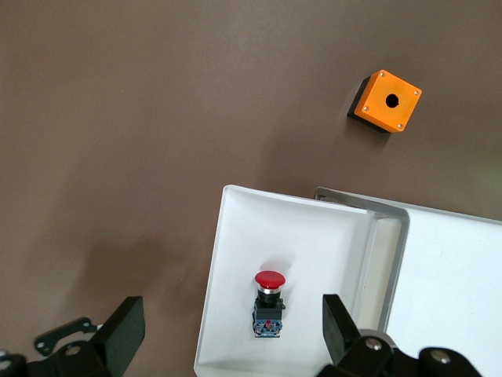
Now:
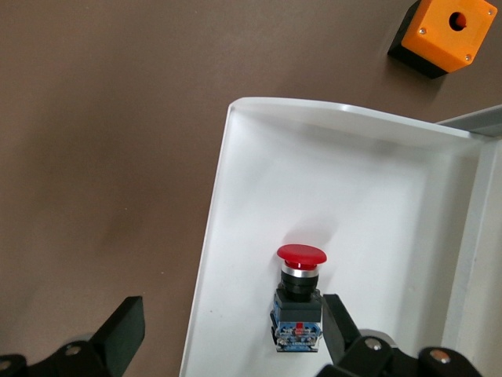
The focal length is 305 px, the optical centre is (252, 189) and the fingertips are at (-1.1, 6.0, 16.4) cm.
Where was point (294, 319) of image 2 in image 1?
[265, 318]
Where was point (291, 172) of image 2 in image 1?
[265, 226]
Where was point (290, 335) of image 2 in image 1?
[263, 327]
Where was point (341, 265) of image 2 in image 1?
[298, 282]
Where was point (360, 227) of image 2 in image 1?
[310, 259]
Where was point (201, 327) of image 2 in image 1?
[209, 322]
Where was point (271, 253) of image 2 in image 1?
[252, 276]
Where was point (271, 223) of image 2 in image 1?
[252, 258]
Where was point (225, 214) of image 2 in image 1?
[223, 253]
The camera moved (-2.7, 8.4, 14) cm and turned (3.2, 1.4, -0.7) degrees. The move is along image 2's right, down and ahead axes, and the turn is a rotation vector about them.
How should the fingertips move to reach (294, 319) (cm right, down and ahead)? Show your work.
Same point in image 1: (265, 318)
Lens distortion: small
Without the rotation = (265, 318) rotated by (-3.2, -1.4, 0.7) degrees = (256, 339)
Parallax in x = 256 - 294 = -38 px
Pixels from centre = 256 - 252 = 4 px
Depth = (focal length * move right - pixels from centre * move ahead) / parallax = (305 * (-2.7) - 4 * 14) / (-38) = (-823.5 - 56) / (-38) = -879.5 / (-38) = 23.1 cm
Right of the camera = (x - centre x) * depth / focal length = (294 - 252) * 23.1 / 305 = 3.2 cm
Down from the camera = (y - centre y) * depth / focal length = (319 - 189) * 23.1 / 305 = 9.8 cm
From the fingertips = (right, down, depth) - fingertips = (3.2, 9.8, 23.1) - (-1.1, 6.0, 16.4) = (4.3, 3.8, 6.7) cm
Would the fingertips close on that exact spot? no
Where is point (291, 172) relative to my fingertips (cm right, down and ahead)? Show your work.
Same point in image 1: (265, 226)
Lens distortion: small
Without the rotation = (265, 226) rotated by (-3.2, -1.4, 0.7) degrees = (257, 244)
Parallax in y = 244 - 172 = 72 px
Pixels from centre = 244 - 189 = 55 px
Depth = (focal length * move down - pixels from centre * move ahead) / parallax = (305 * 8.4 - 55 * 14) / 72 = (2562 - 770) / 72 = 1792 / 72 = 24.9 cm
Right of the camera = (x - centre x) * depth / focal length = (291 - 252) * 24.9 / 305 = 3.2 cm
Down from the camera = (y - centre y) * depth / focal length = (172 - 189) * 24.9 / 305 = -1.4 cm
From the fingertips = (right, down, depth) - fingertips = (3.2, -1.4, 24.9) - (-1.1, 6.0, 16.4) = (4.3, -7.4, 8.5) cm
Would the fingertips close on that exact spot? no
